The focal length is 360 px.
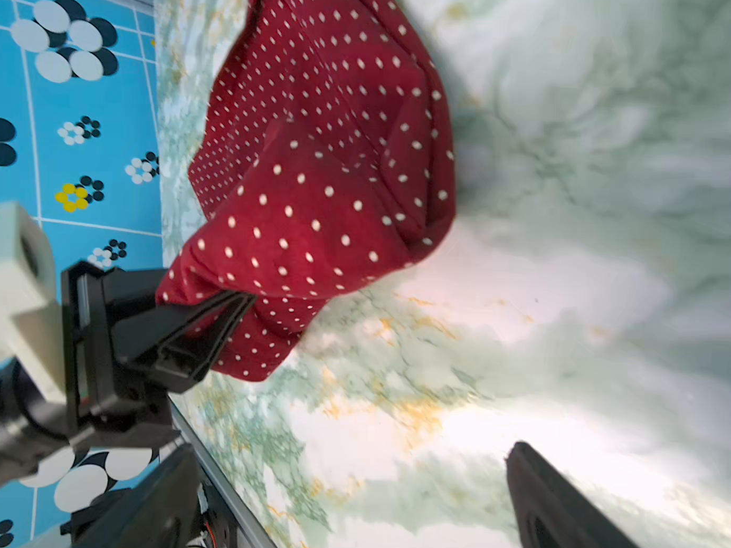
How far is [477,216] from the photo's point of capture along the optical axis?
16.2 centimetres

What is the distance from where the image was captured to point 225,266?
6.05 inches

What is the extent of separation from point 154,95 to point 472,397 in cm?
78.7

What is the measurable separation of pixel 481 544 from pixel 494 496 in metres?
0.024

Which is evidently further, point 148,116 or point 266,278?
point 148,116

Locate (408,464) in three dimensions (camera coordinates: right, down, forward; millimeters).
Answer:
(22, 95, 195)

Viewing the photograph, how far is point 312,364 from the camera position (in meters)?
0.255

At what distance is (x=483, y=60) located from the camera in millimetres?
157

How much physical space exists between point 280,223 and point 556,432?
0.431 feet

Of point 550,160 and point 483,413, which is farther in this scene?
point 483,413

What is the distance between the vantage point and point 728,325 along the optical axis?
0.110 m

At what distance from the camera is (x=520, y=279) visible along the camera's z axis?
15.0 centimetres

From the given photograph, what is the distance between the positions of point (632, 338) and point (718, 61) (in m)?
0.081

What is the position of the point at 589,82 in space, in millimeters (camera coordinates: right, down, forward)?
(79, -64, 130)

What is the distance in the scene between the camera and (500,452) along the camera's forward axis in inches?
6.25

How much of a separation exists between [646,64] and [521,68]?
0.136 ft

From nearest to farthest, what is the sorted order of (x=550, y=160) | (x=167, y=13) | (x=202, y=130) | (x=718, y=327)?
(x=718, y=327) → (x=550, y=160) → (x=202, y=130) → (x=167, y=13)

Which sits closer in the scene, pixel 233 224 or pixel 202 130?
pixel 233 224

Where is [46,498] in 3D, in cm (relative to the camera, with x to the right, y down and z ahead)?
(-57.0, 37.1, 60.0)

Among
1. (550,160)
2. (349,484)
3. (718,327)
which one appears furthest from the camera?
(349,484)

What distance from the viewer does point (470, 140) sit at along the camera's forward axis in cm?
16.3

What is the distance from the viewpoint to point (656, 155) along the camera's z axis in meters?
0.119

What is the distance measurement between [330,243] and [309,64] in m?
0.153
